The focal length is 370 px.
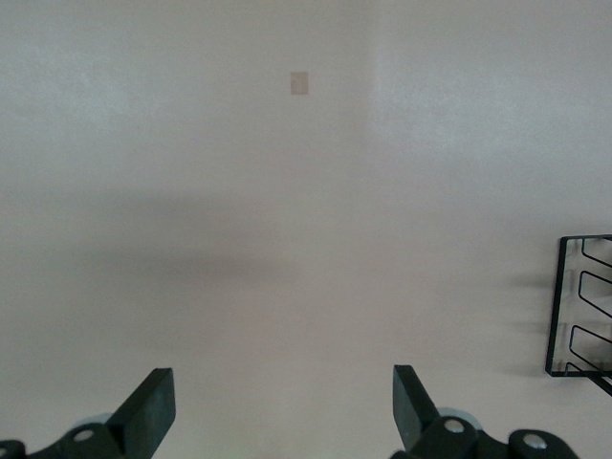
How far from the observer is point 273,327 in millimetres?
583

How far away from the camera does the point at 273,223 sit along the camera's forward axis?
547 millimetres

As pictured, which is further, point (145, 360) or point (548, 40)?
point (145, 360)

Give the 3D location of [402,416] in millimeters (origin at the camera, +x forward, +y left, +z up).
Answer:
(137, -35, -68)

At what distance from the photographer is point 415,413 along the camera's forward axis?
0.12m

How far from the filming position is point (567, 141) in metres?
0.51

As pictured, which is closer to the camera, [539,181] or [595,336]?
[539,181]

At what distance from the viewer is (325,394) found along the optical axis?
60.7 cm

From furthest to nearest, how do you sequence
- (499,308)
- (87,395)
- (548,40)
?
1. (87,395)
2. (499,308)
3. (548,40)

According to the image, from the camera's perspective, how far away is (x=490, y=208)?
1.761ft

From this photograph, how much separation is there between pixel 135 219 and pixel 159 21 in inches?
10.84

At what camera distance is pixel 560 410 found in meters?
0.60

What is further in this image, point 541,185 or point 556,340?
point 556,340

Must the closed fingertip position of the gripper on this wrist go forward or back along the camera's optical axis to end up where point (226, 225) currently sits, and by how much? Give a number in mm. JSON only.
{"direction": "forward", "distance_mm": 385}

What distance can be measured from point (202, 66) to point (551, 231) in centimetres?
55.3

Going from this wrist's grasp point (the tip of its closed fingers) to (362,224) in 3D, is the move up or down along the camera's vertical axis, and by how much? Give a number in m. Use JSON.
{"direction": "up", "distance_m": 0.076}

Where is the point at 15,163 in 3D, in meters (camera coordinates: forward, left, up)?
(0.535, 0.427, 0.102)

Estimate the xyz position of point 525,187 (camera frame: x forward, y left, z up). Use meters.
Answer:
(0.529, -0.311, 0.066)

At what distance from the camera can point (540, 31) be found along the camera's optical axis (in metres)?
0.48

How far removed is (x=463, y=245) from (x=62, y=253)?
23.92 inches

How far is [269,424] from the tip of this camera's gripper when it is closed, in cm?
52.8

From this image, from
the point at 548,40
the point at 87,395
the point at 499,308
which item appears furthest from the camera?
the point at 87,395

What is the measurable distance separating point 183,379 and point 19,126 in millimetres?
450

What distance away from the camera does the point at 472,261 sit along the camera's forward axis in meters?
0.55

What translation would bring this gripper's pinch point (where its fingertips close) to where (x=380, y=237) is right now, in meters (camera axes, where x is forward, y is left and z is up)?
(0.385, -0.116, 0.056)

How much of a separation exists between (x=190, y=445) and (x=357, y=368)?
32.0 cm

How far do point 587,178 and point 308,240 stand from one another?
1.344 feet
